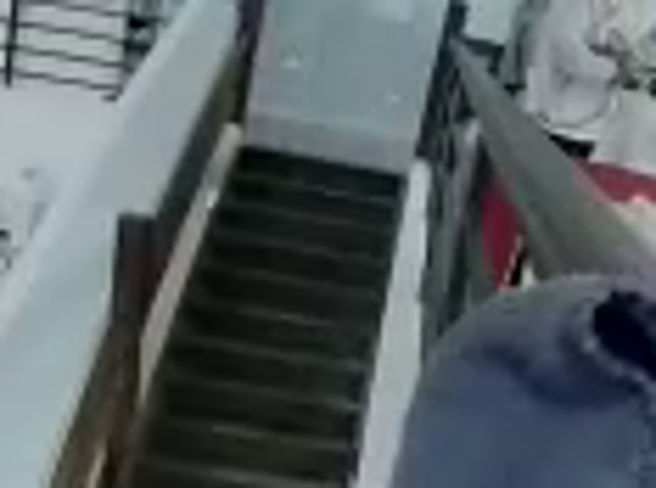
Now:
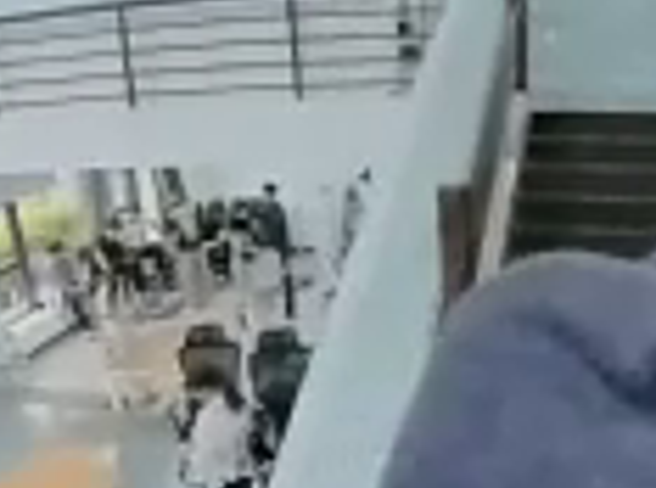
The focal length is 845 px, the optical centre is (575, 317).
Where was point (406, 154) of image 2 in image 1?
[94, 169]
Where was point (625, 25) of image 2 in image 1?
[362, 74]
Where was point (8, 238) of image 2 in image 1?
out of view
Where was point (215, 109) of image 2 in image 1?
out of view
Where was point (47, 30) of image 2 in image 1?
out of view
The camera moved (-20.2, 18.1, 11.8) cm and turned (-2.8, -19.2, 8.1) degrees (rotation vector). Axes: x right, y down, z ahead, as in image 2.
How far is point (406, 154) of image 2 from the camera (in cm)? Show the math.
Same point in image 1: (94, 169)
Lens distortion: too large to triangulate
Estimated depth ≈ 386.9 cm
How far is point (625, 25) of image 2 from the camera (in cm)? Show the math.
Same point in image 1: (362, 74)
Lens distortion: too large to triangulate
Estimated depth ≈ 745.8 cm
